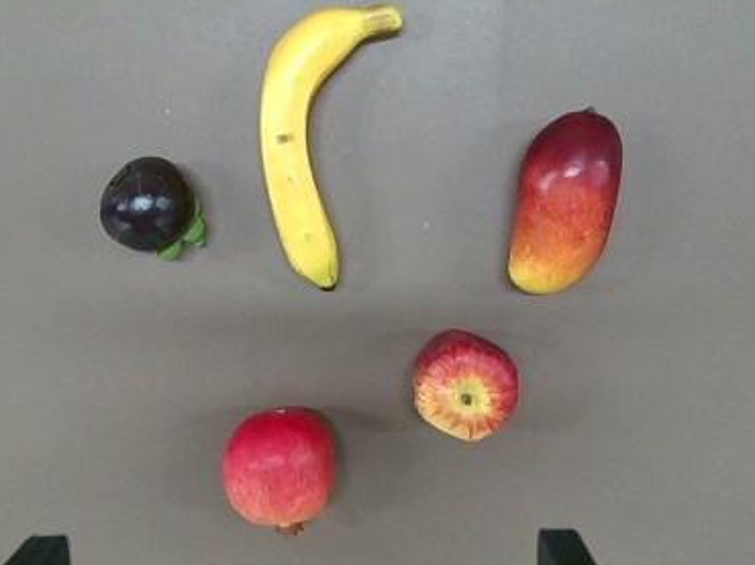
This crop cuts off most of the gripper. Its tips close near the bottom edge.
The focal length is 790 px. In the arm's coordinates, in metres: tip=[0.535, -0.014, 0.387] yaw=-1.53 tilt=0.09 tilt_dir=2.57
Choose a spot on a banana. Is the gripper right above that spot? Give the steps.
Banana: at (303, 143)
Going straight down, the gripper lands at: (373, 249)
Gap right in the picture ~ -0.044 m
Gap up in the picture ~ 0.075 m
Picture right, in the arm's axes = (cos(yaw), sin(yaw)) = (cos(-1.53), sin(-1.53)) = (0.041, -0.999)
Picture up, in the arm's axes = (-sin(yaw), cos(yaw)) = (0.999, 0.041)
Move = gap right * picture right + gap up * picture up = -0.044 * (0.041, -0.999) + 0.075 * (0.999, 0.041) = (0.073, 0.047) m
Goal = tip + move = (0.535, -0.014) + (0.073, 0.047) = (0.608, 0.033) m
Length of the move = sqrt(0.073**2 + 0.047**2) = 0.087 m
Lined up (within 0.02 m)? 0.087 >= 0.02, so no
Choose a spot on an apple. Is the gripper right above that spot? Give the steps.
Apple: at (466, 384)
Going straight down, the gripper lands at: (373, 249)
Gap right in the picture ~ 0.060 m
Gap up in the picture ~ -0.080 m
Picture right, in the arm's axes = (cos(yaw), sin(yaw)) = (cos(-1.53), sin(-1.53)) = (0.041, -0.999)
Picture up, in the arm's axes = (-sin(yaw), cos(yaw)) = (0.999, 0.041)
Move = gap right * picture right + gap up * picture up = 0.060 * (0.041, -0.999) + (-0.080) * (0.999, 0.041) = (-0.077, -0.063) m
Goal = tip + move = (0.535, -0.014) + (-0.077, -0.063) = (0.458, -0.077) m
Length of the move = sqrt((-0.077)**2 + (-0.063)**2) = 0.099 m
Lined up (within 0.02 m)? 0.099 >= 0.02, so no
